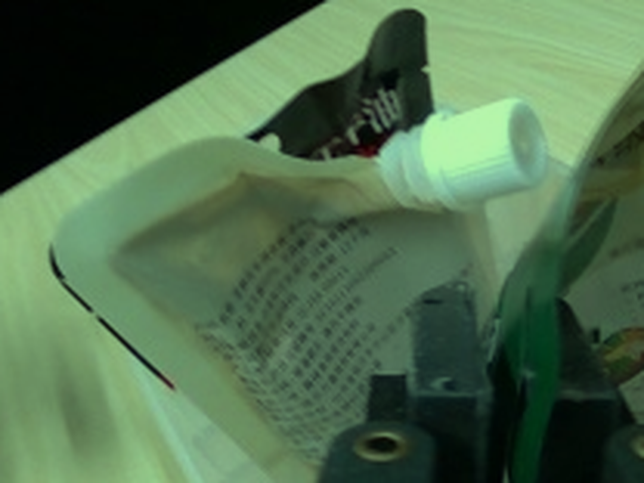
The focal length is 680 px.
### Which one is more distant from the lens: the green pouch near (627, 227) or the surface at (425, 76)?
The surface at (425, 76) lies farther out.

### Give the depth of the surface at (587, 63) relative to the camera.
I'd say 0.390 m.

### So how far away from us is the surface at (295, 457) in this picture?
It's 0.169 m away.

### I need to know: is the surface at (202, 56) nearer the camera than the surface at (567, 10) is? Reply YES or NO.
NO

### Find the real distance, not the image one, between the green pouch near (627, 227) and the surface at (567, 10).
Looks like 0.378 m.

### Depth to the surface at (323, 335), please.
Looks like 0.156 m.

